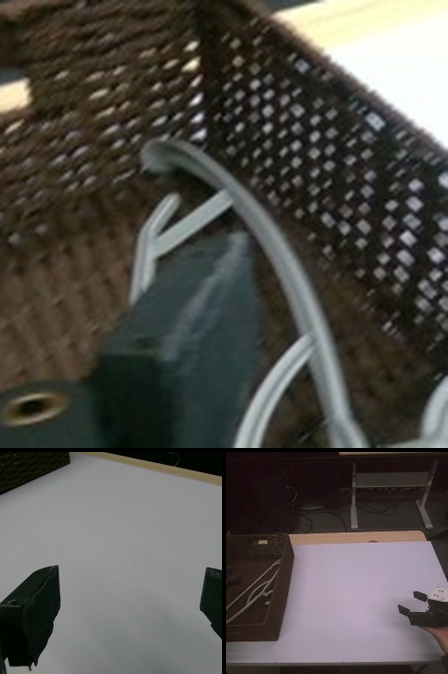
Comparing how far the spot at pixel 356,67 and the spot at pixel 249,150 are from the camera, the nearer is the spot at pixel 249,150.
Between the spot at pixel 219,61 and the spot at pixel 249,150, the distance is 5 cm.
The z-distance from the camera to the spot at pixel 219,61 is 35 cm.
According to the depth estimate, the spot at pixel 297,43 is 28 cm from the camera.
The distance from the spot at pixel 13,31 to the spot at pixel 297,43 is 12 cm.
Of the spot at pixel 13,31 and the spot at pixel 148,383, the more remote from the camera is the spot at pixel 13,31.
